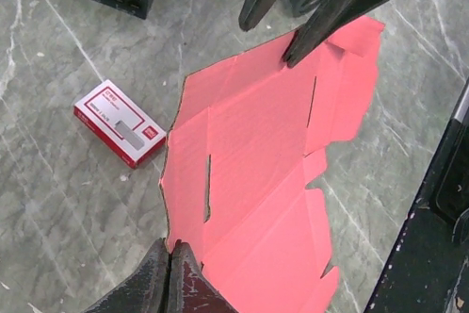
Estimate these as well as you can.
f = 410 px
To fit around the box at (110, 113), the fingers should spread 4.0 centimeters.
The real-world length of the box at (110, 113) comes to approximately 7.0 centimeters.
The image puts the box at (110, 113) at a depth of 32.4 centimeters.
